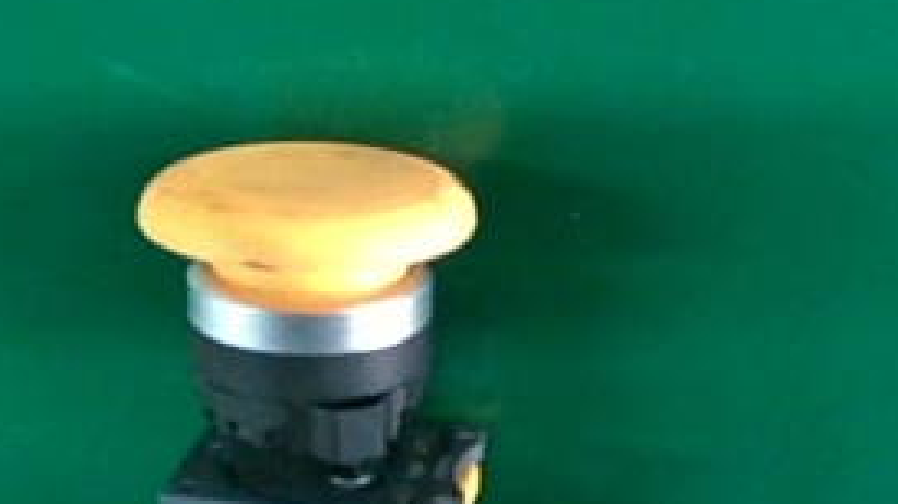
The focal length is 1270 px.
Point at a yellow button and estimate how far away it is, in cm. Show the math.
Location: (303, 224)
Edge pixels: (139, 224), (473, 224)
Apparent size = 473 - 139 = 334 px
Actual size ~ 4.0 cm
Depth = focal length * actual size / apparent size = 1270 * 4.0 / 334 = 15.2 cm
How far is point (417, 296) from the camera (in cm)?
15.5
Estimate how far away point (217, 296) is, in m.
0.148
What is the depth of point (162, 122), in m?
0.168
